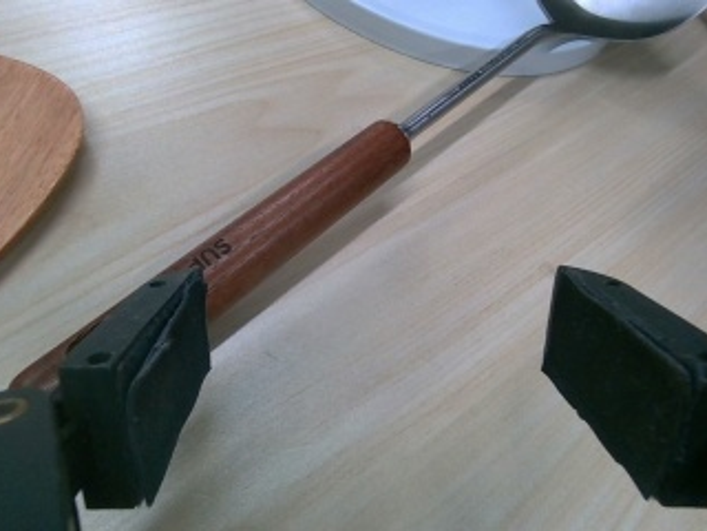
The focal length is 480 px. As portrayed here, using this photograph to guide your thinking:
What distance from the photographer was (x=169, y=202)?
0.485 ft

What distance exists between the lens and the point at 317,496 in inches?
4.71

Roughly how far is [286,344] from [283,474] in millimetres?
34

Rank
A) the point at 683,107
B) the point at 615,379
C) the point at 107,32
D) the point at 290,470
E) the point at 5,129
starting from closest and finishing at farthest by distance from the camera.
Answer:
the point at 615,379 < the point at 290,470 < the point at 5,129 < the point at 107,32 < the point at 683,107

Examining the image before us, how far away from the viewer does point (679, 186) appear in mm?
209

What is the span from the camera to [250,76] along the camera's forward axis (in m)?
0.181

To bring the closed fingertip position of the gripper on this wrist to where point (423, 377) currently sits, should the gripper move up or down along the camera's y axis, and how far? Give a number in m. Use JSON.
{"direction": "down", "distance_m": 0.025}

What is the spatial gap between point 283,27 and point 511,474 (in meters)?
0.185

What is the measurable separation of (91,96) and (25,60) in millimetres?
28

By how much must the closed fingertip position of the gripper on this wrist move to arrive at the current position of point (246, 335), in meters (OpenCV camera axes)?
(-0.035, 0.012, 0.020)

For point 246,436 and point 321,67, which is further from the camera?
point 321,67

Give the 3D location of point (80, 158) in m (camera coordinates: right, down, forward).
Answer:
(-0.087, -0.034, 0.147)

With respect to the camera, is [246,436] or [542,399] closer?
[246,436]

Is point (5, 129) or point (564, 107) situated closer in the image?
point (5, 129)

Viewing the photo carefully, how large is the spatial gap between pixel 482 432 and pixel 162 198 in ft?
0.390

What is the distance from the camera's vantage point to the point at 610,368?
80 millimetres

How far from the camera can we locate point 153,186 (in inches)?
5.87

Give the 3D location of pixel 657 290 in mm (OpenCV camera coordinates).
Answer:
(110, 9, 179)

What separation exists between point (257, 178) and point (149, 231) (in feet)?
0.129

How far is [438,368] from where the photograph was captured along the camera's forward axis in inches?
5.65

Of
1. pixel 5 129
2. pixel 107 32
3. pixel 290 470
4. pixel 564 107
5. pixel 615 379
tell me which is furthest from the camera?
pixel 564 107

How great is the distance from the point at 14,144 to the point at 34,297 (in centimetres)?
5.1

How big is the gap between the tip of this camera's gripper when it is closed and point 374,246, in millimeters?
46

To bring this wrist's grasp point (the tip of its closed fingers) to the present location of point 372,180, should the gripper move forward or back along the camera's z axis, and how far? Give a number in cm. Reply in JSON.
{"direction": "forward", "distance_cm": 3.8}

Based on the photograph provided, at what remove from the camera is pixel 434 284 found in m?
0.157

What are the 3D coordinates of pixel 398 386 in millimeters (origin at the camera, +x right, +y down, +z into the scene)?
(13, 34, 138)

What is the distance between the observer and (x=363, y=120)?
0.184 metres
